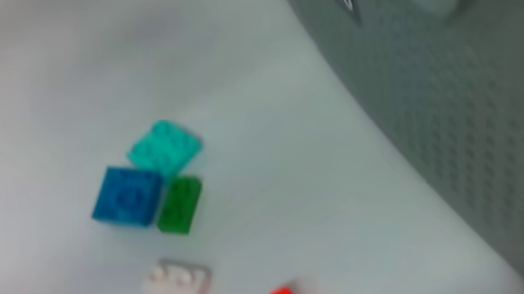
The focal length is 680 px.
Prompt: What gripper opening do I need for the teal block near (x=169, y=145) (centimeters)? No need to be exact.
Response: 3

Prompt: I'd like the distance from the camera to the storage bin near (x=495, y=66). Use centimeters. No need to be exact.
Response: 19

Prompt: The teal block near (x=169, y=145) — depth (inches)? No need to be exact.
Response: 15

